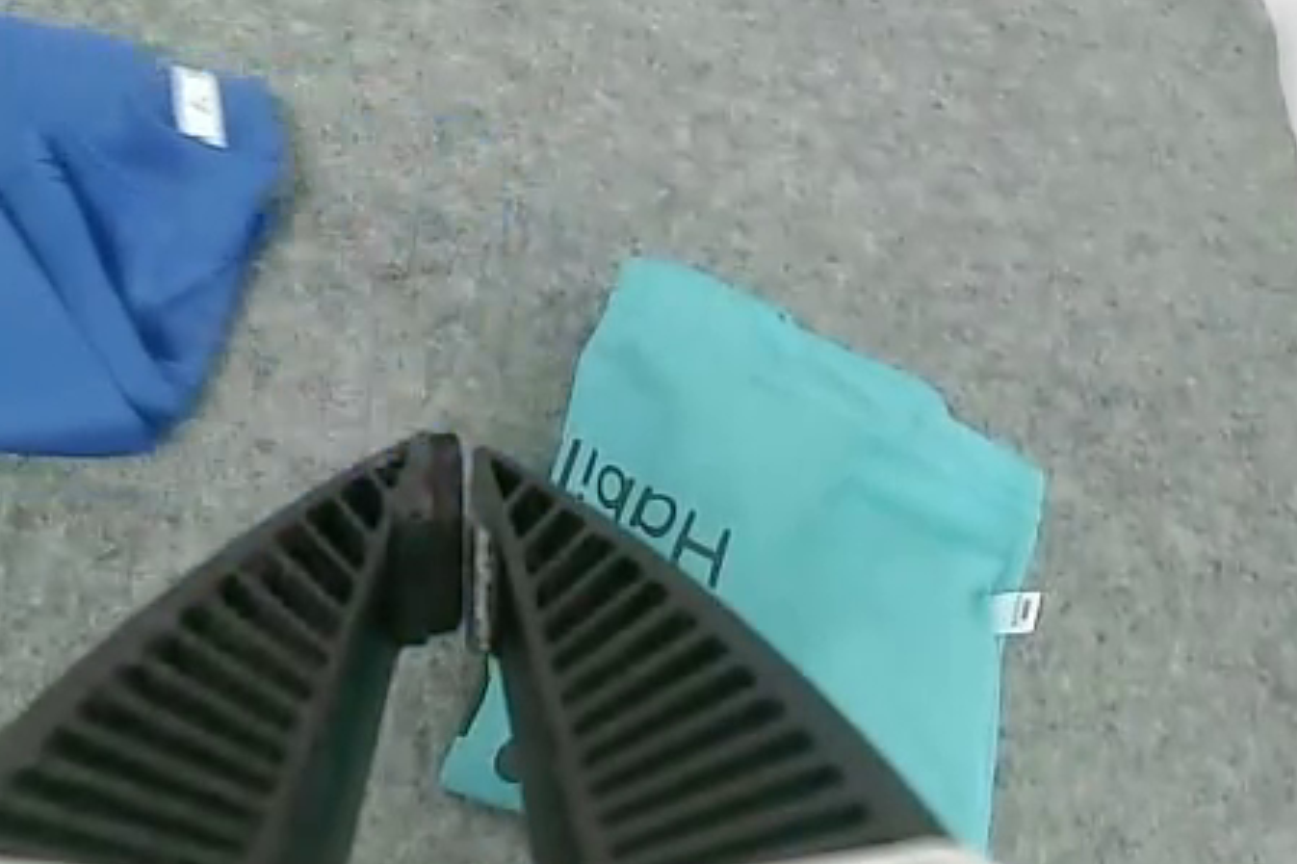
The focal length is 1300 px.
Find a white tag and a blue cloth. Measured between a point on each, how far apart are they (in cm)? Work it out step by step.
White tag: pixel (194, 88), depth ≈ 38.9 cm
Blue cloth: pixel (787, 463), depth ≈ 39.9 cm
Gap in the image plane ≈ 21.2 cm
Depth gap = 39.9 - 38.9 = 1.0 cm
Straight-line distance = sqrt(gap in the image plane^2 + depth gap^2) = sqrt(21.2^2 + 1.0^2) = 21.2 cm
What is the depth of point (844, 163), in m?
0.495
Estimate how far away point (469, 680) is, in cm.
35.6
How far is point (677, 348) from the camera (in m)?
0.395
